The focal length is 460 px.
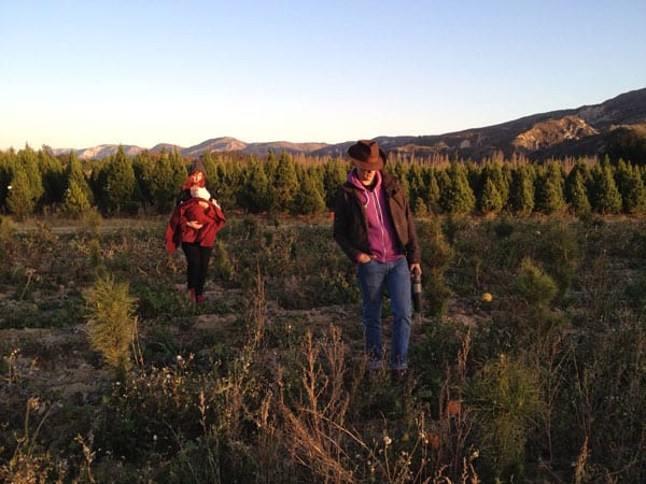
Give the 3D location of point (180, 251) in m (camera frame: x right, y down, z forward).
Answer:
(-3.02, 0.19, 9.68)

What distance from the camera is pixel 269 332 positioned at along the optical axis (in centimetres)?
492

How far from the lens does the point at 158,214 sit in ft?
66.3

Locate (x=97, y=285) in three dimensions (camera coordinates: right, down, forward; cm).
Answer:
(-179, 35, 364)

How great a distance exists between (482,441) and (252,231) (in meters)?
9.09

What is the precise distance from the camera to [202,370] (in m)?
3.60

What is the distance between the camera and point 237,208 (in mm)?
21812

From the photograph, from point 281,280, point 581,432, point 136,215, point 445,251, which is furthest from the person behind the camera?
point 136,215

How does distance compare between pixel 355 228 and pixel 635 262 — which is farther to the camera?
pixel 635 262

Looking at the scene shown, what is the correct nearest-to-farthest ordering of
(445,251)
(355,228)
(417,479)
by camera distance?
(417,479) → (355,228) → (445,251)

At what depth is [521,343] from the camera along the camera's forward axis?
418cm

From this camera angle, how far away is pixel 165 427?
313cm

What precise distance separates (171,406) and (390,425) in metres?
1.54

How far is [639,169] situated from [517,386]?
27.3m

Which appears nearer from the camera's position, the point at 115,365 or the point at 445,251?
the point at 115,365

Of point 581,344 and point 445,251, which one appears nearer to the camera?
point 581,344

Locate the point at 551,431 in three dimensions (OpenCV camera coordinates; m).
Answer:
(1.54, 1.28, 3.07)

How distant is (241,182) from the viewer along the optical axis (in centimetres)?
2145

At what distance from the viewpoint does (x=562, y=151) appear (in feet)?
194

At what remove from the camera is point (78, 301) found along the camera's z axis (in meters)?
6.31

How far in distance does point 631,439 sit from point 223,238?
9.50 metres

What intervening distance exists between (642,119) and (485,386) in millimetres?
92986

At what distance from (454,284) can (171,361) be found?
4570 millimetres
